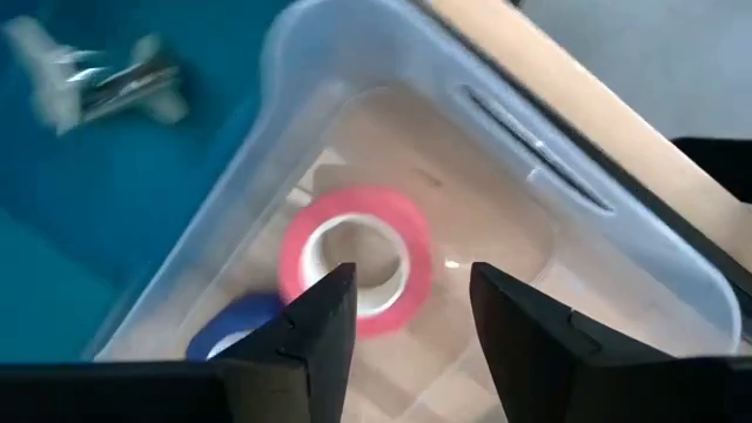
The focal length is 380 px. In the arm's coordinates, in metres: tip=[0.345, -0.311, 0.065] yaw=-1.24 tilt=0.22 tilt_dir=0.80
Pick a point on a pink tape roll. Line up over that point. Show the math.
Pink tape roll: at (371, 206)
Going straight down, the gripper lands at: (420, 244)
Error right in the image ~ -0.019 m
Error up in the image ~ 0.015 m
Image right, in the arm's axes = (cos(yaw), sin(yaw)) = (cos(-1.24), sin(-1.24)) = (0.325, -0.946)
Image up, in the arm's axes = (-sin(yaw), cos(yaw)) = (0.946, 0.325)
Move = error right * image right + error up * image up = -0.019 * (0.325, -0.946) + 0.015 * (0.946, 0.325) = (0.008, 0.023) m
Target = tip + move = (0.345, -0.311) + (0.008, 0.023) = (0.353, -0.288) m
Length of the move = sqrt(0.008**2 + 0.023**2) = 0.024 m
Already lined up (within 0.02 m)? 0.024 >= 0.02, so no
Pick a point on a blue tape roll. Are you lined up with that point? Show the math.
Blue tape roll: at (254, 309)
Going straight down, the gripper lands at: (420, 244)
Error right in the image ~ -0.076 m
Error up in the image ~ -0.037 m
Image right, in the arm's axes = (cos(yaw), sin(yaw)) = (cos(-1.24), sin(-1.24)) = (0.325, -0.946)
Image up, in the arm's axes = (-sin(yaw), cos(yaw)) = (0.946, 0.325)
Move = error right * image right + error up * image up = -0.076 * (0.325, -0.946) + (-0.037) * (0.946, 0.325) = (-0.060, 0.060) m
Target = tip + move = (0.345, -0.311) + (-0.060, 0.060) = (0.285, -0.251) m
Length of the move = sqrt((-0.060)**2 + 0.060**2) = 0.085 m
Lined up (within 0.02 m)? 0.085 >= 0.02, so no
